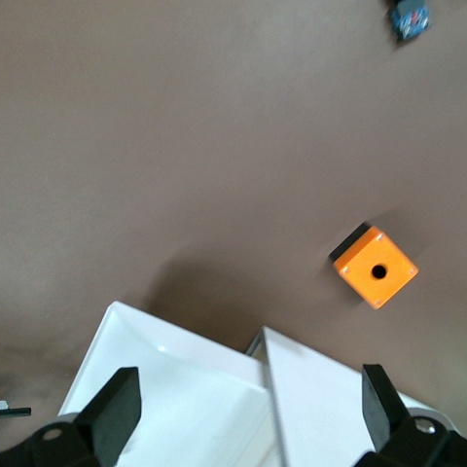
my fingertips and the orange box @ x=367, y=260: how far apart?
A: 0.163 metres B: 0.335 metres

B

